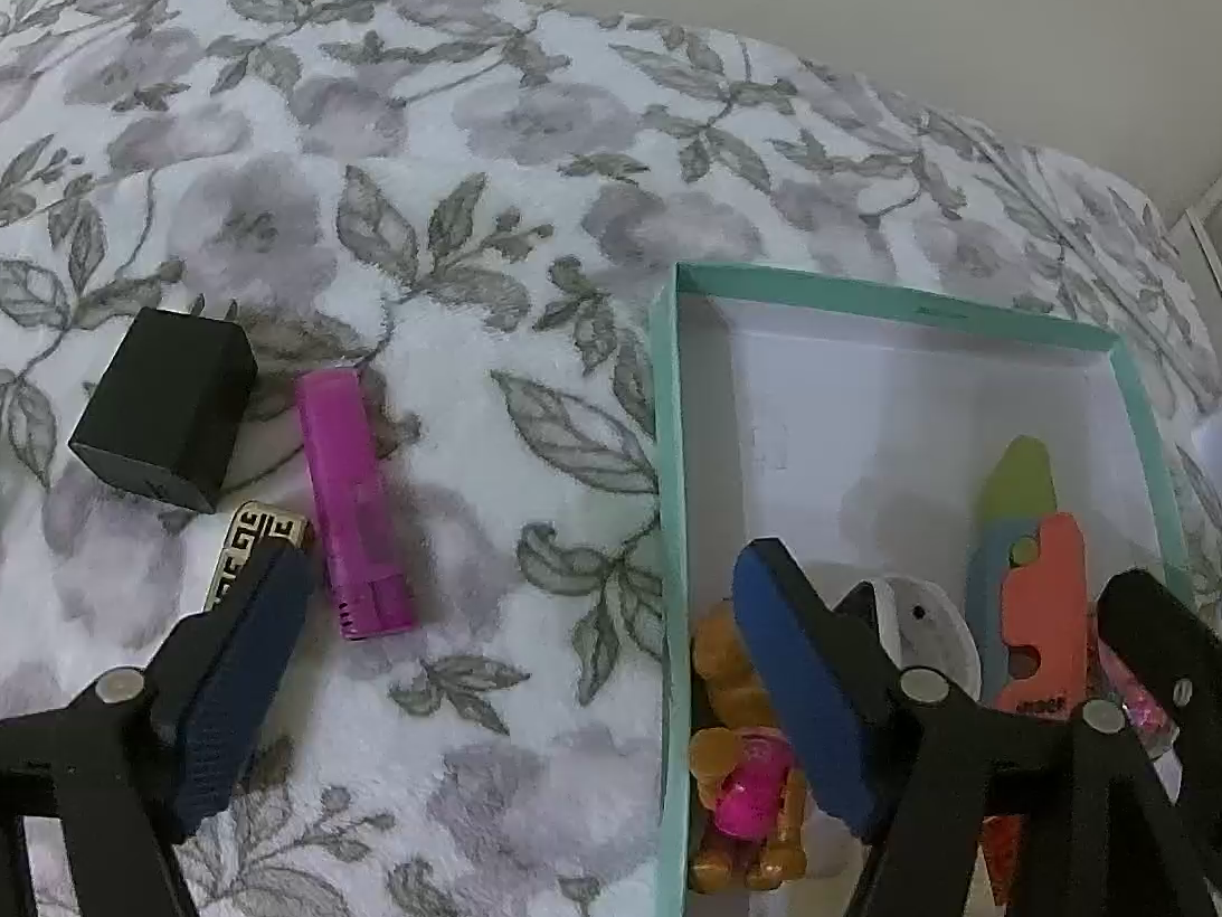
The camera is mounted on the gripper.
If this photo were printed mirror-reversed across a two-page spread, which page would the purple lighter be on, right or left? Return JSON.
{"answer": "right"}
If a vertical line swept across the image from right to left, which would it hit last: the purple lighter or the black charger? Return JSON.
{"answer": "the black charger"}
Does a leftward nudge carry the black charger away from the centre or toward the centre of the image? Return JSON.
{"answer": "away from the centre"}
